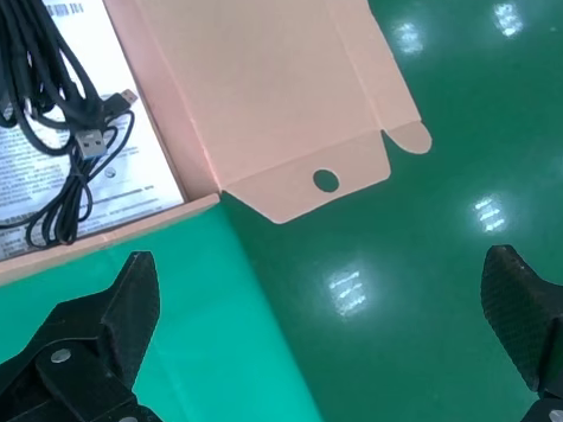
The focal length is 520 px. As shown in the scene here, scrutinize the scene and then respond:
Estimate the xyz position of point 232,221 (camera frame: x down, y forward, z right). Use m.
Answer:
(0.009, 0.457, -0.043)

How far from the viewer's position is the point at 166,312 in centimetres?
40.5

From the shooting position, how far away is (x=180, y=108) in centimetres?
41.2

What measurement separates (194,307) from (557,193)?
0.561 m

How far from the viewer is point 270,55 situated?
17.53 inches

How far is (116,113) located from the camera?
41.8cm

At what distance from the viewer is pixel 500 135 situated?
0.694 metres

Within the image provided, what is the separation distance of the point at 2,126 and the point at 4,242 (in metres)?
0.082

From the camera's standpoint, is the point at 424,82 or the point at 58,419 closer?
the point at 58,419

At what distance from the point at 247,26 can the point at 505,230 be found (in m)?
0.414

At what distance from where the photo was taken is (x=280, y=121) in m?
0.444

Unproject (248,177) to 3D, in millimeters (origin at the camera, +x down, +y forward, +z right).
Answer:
(-27, 430, -27)

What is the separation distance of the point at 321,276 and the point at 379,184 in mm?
134

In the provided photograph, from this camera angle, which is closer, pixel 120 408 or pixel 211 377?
pixel 120 408

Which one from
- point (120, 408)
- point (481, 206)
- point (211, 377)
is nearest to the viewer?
point (120, 408)

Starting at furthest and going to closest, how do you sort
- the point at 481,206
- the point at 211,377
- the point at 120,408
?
the point at 481,206 > the point at 211,377 > the point at 120,408

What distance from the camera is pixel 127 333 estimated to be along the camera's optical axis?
0.121 metres

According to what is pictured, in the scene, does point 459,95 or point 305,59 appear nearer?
point 305,59

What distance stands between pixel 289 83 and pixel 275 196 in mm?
98

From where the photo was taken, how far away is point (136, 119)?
1.427ft

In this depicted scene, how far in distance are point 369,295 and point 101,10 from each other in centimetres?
35.4

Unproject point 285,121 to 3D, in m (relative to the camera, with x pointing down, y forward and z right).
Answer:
(-0.076, 0.447, 0.003)

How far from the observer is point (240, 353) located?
0.426m
